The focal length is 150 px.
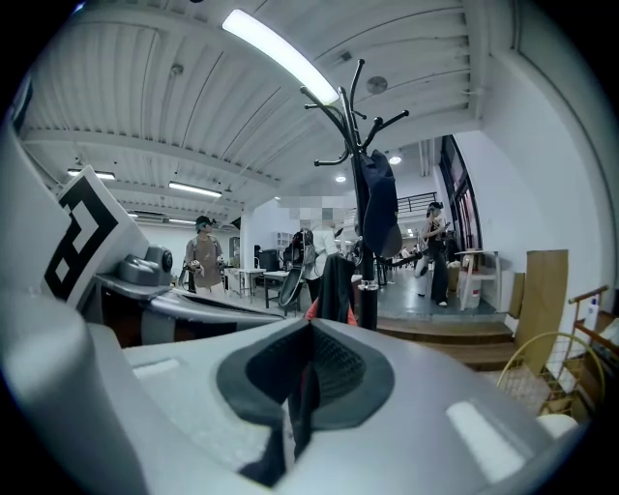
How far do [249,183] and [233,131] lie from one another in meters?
1.525

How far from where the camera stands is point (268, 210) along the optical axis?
4335 millimetres

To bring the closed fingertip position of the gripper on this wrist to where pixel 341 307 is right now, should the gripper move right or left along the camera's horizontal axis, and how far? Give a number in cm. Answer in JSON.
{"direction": "right", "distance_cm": 6.3}

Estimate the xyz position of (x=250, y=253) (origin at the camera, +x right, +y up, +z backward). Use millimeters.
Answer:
(-1701, -203, -3985)

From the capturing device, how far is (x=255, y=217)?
4100 mm

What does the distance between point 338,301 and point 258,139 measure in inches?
100.39

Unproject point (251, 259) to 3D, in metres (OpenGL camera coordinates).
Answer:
(-1.674, -0.369, -3.987)

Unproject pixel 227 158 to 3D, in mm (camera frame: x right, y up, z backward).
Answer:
(-1495, 1603, -2189)

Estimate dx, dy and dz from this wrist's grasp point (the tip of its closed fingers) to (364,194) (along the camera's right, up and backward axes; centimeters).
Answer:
(14.4, 18.6, -24.1)

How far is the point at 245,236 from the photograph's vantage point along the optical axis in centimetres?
391.7

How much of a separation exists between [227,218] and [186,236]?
167.1cm

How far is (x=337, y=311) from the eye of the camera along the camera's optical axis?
24.9cm

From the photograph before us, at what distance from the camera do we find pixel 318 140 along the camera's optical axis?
2009mm

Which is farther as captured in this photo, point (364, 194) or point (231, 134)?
point (231, 134)

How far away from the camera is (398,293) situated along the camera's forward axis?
2.529 meters

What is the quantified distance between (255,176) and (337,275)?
3.139 metres

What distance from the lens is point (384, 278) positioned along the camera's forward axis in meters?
3.255

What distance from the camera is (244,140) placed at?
6.125ft

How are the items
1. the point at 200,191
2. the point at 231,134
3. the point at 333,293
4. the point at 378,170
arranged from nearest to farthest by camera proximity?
the point at 333,293
the point at 378,170
the point at 231,134
the point at 200,191

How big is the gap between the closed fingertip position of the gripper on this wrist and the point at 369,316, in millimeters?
310

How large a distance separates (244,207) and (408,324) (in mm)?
4643

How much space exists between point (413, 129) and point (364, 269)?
2.452m

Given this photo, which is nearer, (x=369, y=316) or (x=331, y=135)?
(x=369, y=316)

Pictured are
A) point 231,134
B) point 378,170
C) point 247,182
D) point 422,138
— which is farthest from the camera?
point 247,182

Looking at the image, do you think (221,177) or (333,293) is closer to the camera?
(333,293)

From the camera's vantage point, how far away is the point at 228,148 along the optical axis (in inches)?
77.35

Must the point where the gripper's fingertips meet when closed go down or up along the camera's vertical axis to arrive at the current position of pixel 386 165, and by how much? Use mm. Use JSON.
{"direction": "up", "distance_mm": 243}
